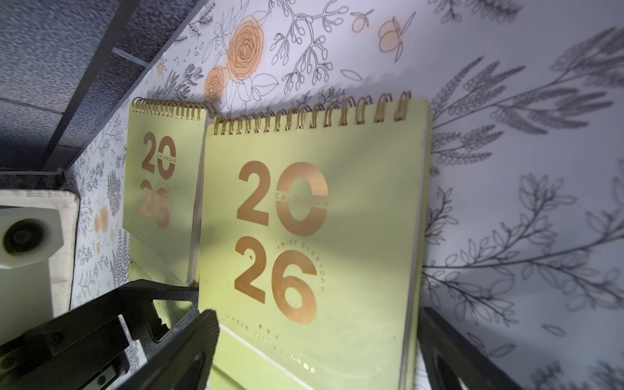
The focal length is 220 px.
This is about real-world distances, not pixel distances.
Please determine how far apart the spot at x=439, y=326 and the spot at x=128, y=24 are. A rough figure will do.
38cm
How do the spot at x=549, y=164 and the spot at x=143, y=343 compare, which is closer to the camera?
The spot at x=549, y=164
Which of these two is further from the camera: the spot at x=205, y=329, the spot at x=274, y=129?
The spot at x=274, y=129
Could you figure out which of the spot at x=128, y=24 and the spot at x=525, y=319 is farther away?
The spot at x=128, y=24
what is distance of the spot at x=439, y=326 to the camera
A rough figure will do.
8cm
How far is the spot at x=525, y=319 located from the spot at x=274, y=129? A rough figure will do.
13cm
